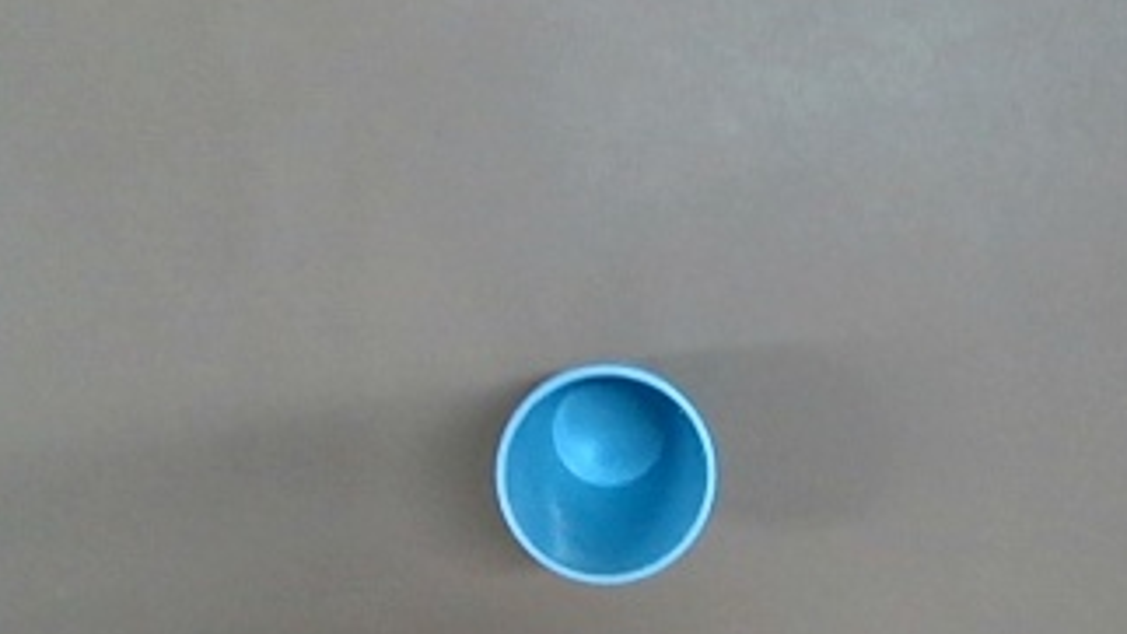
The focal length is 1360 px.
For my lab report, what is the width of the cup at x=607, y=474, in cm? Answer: Close to 8.6 centimeters.
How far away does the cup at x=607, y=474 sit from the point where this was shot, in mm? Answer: Maybe 579 millimeters.
